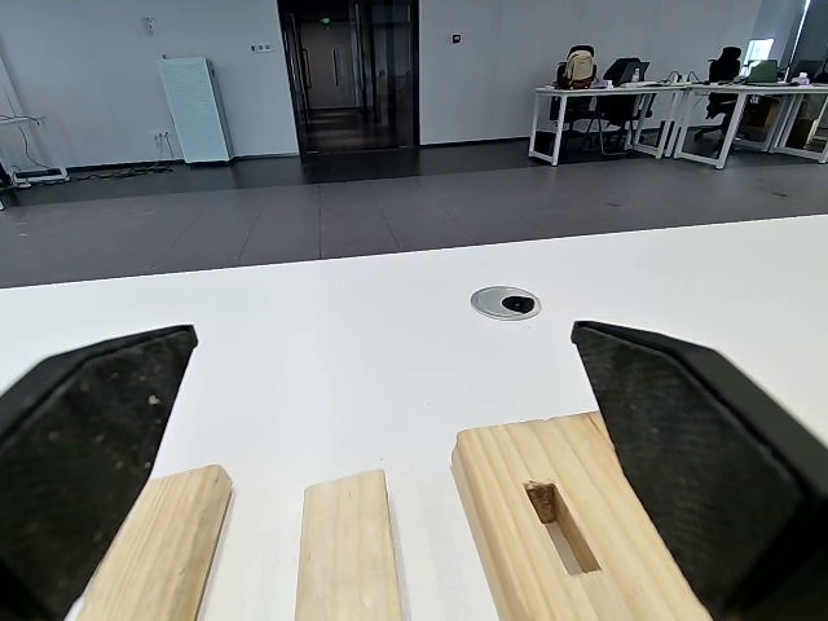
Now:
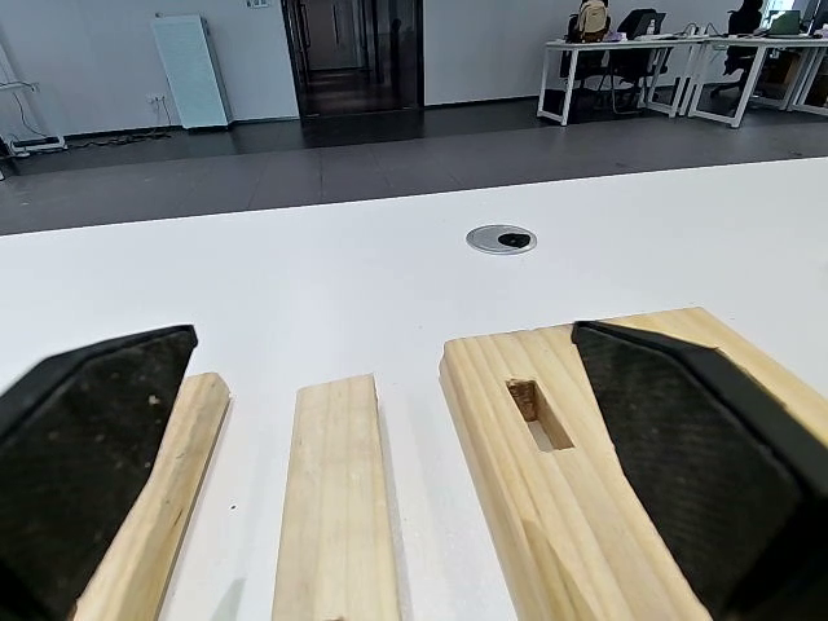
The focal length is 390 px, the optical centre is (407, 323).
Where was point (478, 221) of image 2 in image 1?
[481, 282]
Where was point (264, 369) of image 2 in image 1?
[269, 453]
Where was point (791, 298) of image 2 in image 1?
[797, 373]
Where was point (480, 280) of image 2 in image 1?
[486, 348]
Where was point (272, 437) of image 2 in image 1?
[277, 541]
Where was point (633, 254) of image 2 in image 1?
[636, 320]
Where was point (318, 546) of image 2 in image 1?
out of view
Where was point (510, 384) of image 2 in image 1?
[528, 488]
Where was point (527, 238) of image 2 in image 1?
[531, 302]
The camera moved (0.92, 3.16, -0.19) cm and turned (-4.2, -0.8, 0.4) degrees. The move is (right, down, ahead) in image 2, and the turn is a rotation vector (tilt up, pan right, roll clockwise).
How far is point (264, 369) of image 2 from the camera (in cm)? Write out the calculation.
In image 1: (269, 453)
Lens distortion: small
With the camera's turn undone = (269, 453) rotated by (4.2, 0.8, -0.4) degrees = (279, 422)
Parallax in y = 422 - 369 = 53 px
Pixels from centre = 422 - 323 = 99 px
Depth = (focal length × move down - pixels from centre × move ahead) / parallax = (390 × 3.16 - 99 × (-0.19)) / 53 = (1232.4 - (-18.81)) / 53 = 1251.21 / 53 = 23.6 cm
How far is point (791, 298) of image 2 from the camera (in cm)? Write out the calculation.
In image 1: (797, 373)
Lens distortion: small
With the camera's turn undone = (797, 373) rotated by (4.2, 0.8, -0.4) degrees = (806, 342)
Parallax in y = 342 - 298 = 44 px
Pixels from centre = 342 - 323 = 19 px
Depth = (focal length × move down - pixels from centre × move ahead) / parallax = (390 × 3.16 - 19 × (-0.19)) / 44 = (1232.4 - (-3.61)) / 44 = 1236.01 / 44 = 28.1 cm
